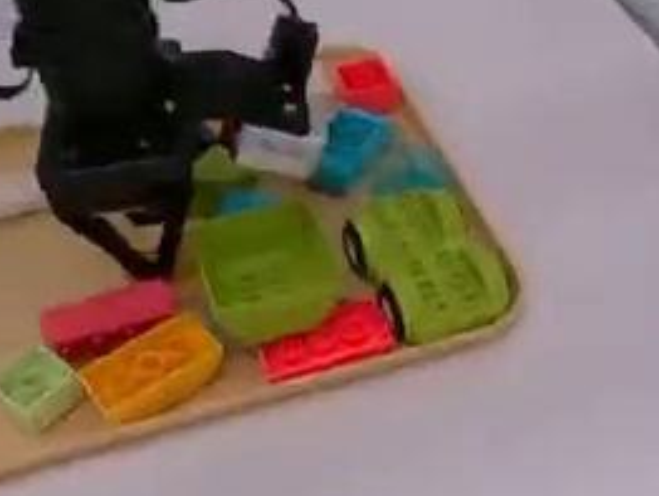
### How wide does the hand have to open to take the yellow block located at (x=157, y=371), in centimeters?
3.8 centimeters

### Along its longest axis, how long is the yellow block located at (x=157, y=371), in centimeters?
6.2 centimeters

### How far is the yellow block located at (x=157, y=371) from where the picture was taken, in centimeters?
46.8 centimeters

